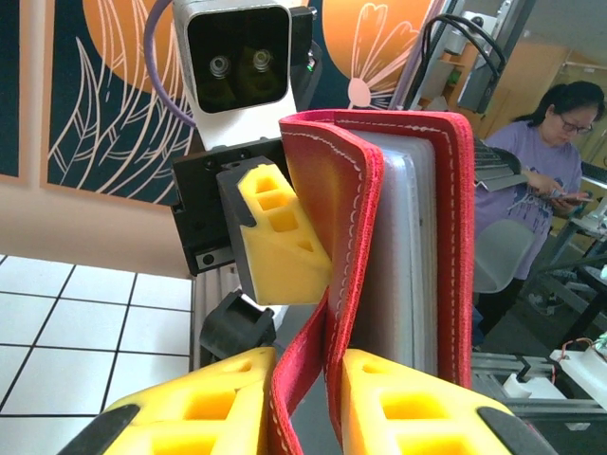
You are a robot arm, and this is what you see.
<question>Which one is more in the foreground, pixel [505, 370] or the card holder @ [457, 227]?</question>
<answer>the card holder @ [457, 227]</answer>
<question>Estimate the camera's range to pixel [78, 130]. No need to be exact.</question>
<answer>about 62 cm</answer>
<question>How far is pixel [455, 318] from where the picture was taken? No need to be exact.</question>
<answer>about 9 cm</answer>
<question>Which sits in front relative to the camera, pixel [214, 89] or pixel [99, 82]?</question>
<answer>pixel [214, 89]</answer>
